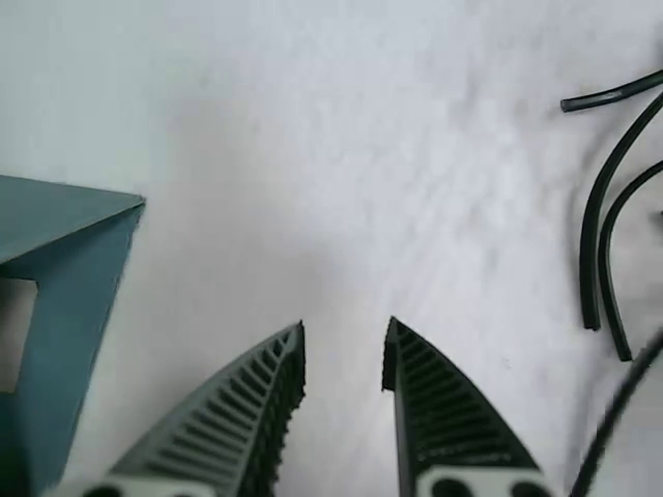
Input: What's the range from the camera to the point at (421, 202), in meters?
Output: 0.191
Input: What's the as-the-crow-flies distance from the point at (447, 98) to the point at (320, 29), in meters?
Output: 0.070
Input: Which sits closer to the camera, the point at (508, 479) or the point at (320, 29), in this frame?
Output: point at (508, 479)
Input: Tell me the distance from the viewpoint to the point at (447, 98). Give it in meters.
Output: 0.199
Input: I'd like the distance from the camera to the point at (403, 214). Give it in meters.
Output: 0.191
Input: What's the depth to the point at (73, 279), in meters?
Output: 0.217
